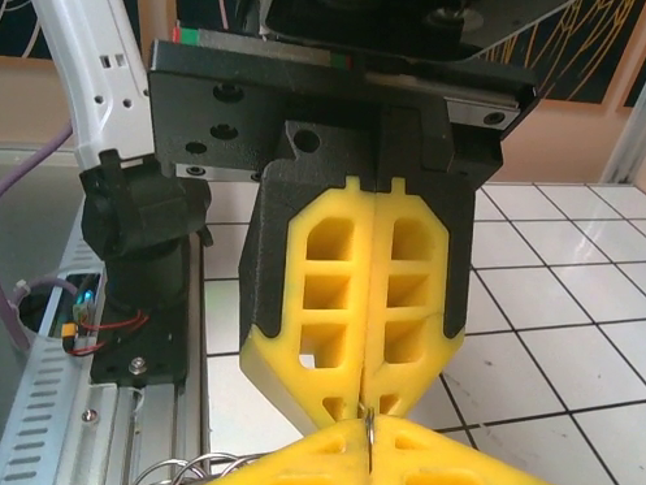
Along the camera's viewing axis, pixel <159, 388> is 15.9 inches out.
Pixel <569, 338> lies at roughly 19.7 inches from the camera.
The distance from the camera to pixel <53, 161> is 26.0 inches.
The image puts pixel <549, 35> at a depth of 29.0 inches.
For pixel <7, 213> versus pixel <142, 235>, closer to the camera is pixel <142, 235>.
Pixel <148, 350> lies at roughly 16.7 inches from the camera.
